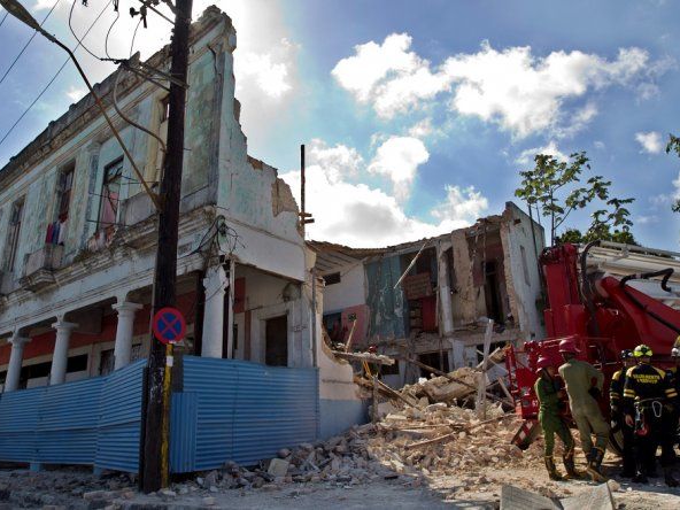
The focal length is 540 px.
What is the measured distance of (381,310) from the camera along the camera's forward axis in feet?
71.6

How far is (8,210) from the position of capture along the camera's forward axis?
19.1m

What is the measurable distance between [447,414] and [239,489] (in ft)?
15.6

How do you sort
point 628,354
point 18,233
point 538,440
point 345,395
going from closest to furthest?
point 628,354, point 538,440, point 345,395, point 18,233

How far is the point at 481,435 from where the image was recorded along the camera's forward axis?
927cm

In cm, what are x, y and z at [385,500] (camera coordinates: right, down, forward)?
(52, 284, 626)

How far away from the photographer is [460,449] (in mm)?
8690

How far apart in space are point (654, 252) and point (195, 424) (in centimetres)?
835

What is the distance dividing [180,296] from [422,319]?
10.4 metres

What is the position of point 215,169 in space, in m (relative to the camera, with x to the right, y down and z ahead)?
(-2.46, -1.69, 10.58)

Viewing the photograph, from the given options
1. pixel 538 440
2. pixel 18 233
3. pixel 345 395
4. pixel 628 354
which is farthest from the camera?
pixel 18 233

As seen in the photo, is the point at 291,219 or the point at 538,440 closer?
the point at 538,440

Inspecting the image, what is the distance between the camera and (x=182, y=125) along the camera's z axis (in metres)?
8.60

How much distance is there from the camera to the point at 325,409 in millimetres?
10879

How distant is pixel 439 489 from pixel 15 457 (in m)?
11.4

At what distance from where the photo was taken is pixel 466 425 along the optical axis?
380 inches

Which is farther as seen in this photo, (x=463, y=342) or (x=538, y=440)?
(x=463, y=342)

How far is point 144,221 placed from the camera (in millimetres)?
11217

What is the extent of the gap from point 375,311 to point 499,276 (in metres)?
5.07

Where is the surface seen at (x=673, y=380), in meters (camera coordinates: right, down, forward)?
(4.09, 1.54, 6.74)

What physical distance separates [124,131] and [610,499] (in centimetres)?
1361

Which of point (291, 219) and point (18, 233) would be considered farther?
point (18, 233)

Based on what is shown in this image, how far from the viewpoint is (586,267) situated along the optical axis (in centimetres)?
834
